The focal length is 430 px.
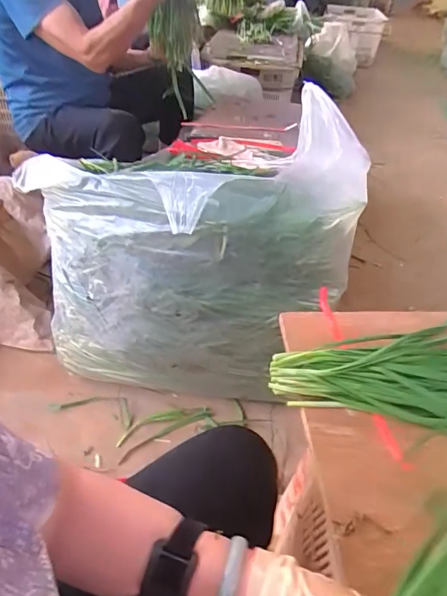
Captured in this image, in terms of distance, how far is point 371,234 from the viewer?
5.525 feet

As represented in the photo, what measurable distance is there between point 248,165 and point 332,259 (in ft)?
1.09

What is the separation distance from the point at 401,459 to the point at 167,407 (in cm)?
62.2

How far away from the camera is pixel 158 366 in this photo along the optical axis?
36.15 inches

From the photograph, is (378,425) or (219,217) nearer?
(378,425)

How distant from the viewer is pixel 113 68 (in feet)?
4.57

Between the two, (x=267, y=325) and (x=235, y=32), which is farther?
(x=235, y=32)

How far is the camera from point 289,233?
0.79 meters

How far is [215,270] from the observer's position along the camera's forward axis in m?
0.81

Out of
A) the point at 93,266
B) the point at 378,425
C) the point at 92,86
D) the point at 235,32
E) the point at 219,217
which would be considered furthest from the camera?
the point at 235,32

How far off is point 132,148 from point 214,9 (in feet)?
5.01

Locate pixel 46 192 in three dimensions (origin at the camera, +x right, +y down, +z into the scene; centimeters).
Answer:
(-34.5, -20.7, 84.7)

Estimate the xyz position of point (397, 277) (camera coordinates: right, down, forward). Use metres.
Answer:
(0.604, -0.071, 1.499)

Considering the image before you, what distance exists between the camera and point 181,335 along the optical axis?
34.48 inches

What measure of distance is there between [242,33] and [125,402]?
2.06 metres

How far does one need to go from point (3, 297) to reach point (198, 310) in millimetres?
543

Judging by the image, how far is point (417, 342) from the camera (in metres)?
0.64

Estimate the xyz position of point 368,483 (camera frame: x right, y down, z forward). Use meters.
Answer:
(0.167, 0.214, 0.496)

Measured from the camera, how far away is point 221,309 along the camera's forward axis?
33.78 inches

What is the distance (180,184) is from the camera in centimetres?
74.5

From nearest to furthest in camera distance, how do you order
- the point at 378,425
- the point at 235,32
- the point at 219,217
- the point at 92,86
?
the point at 378,425 < the point at 219,217 < the point at 92,86 < the point at 235,32

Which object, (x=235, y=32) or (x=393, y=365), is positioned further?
(x=235, y=32)

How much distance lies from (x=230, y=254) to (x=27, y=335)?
59.9cm
